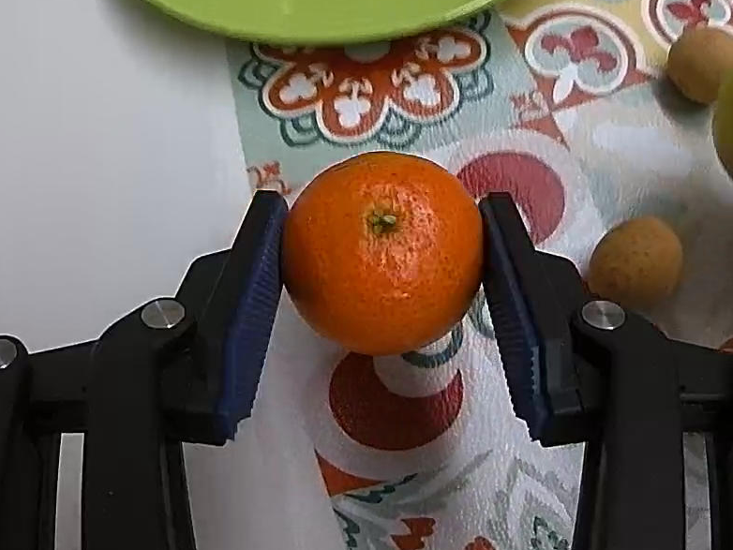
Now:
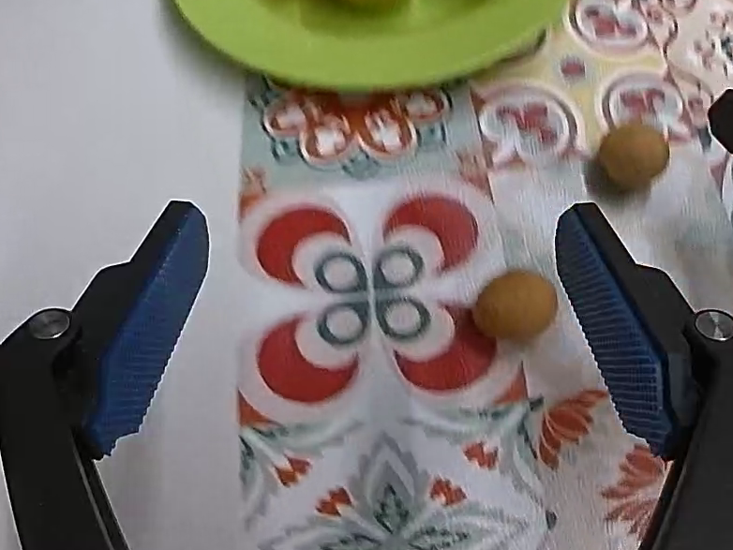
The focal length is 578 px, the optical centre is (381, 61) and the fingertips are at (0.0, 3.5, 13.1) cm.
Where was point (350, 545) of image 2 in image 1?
out of view
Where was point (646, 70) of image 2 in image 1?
out of view
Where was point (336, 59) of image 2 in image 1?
[337, 7]
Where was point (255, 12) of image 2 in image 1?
out of view
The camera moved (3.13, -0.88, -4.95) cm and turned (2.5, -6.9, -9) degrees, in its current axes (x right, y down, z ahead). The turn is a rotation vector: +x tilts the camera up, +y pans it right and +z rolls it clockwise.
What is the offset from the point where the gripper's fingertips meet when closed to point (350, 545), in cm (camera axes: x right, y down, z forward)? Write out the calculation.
In image 1: out of view, so can't triangulate
Depth by eye ≈ 13.7 cm
Right of the camera ≈ -1.0 cm
Down from the camera ≈ 15.6 cm
From the fingertips = (right, down, depth) - fingertips = (-1.0, 15.6, 13.7) - (0.0, 3.5, 13.1) = (-1.0, 12.1, 0.6) cm
Between the fingers? no
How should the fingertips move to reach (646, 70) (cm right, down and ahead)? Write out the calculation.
In image 1: out of view, so can't triangulate
Depth by eye ≈ 25.2 cm
Right of the camera ≈ 12.5 cm
Down from the camera ≈ 0.4 cm
From the fingertips = (right, down, depth) - fingertips = (12.5, 0.4, 25.2) - (0.0, 3.5, 13.1) = (12.5, -3.1, 12.1) cm
Between the fingers? no
